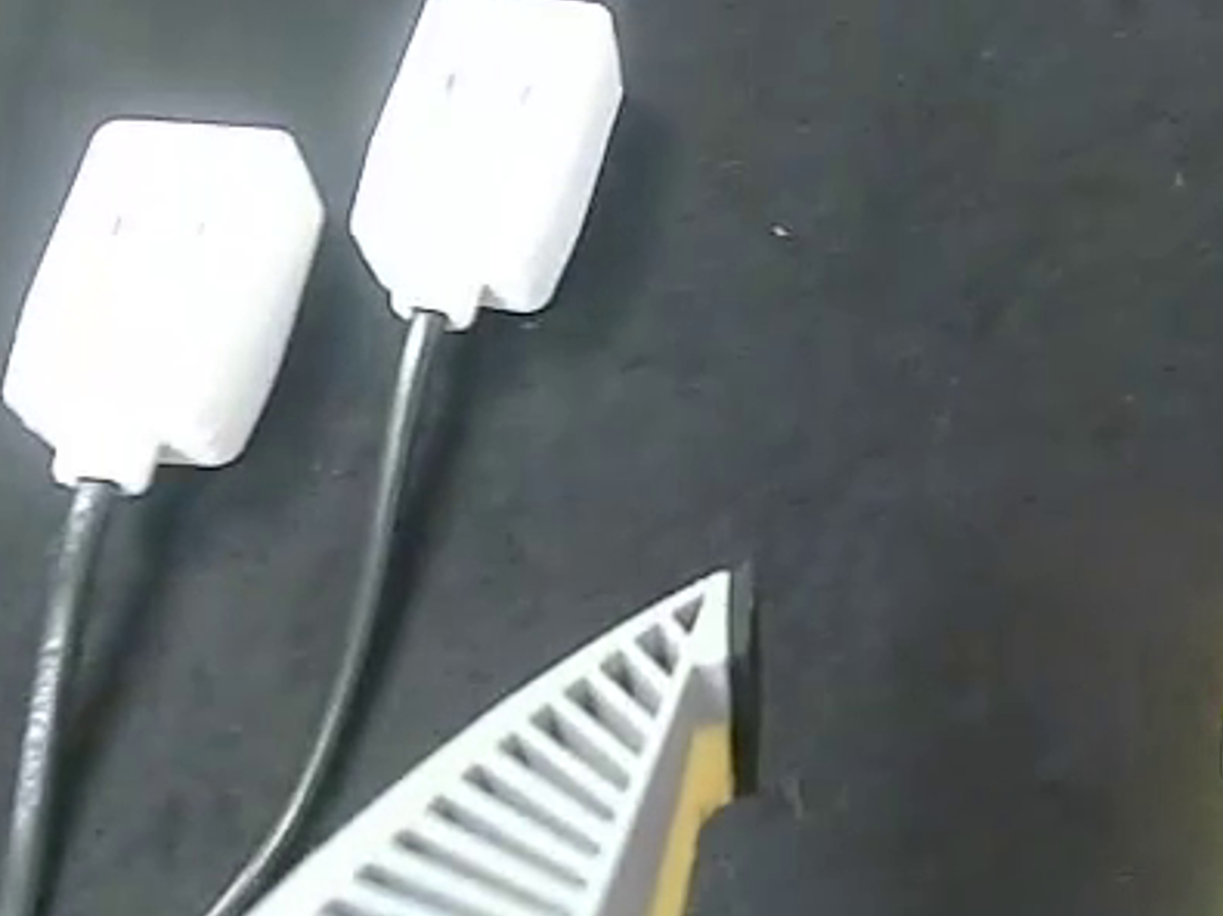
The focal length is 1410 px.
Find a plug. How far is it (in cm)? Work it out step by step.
Pixel: (156, 320)
Opposite edges: (108, 480), (214, 124)
Span in pixels = √((214 - 108)² + (480 - 124)²) = 371 px
True span ≈ 5.4 cm
Distance from the camera = focal length · true span / span in pixels = 1410 · 5.4 / 371 = 20.5 cm
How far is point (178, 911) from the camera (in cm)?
17.5
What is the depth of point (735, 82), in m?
0.239
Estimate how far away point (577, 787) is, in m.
0.096
